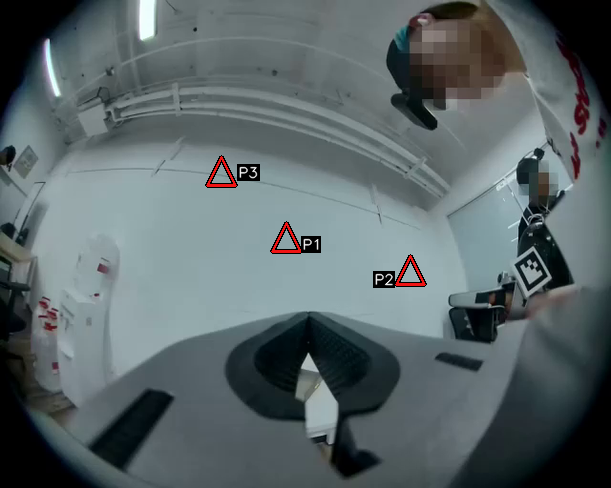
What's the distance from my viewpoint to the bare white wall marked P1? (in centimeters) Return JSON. {"value_cm": 104}
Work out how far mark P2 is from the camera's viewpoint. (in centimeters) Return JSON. {"value_cm": 131}
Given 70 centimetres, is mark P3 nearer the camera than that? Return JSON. {"value": false}
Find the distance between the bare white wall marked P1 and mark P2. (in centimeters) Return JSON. {"value_cm": 131}
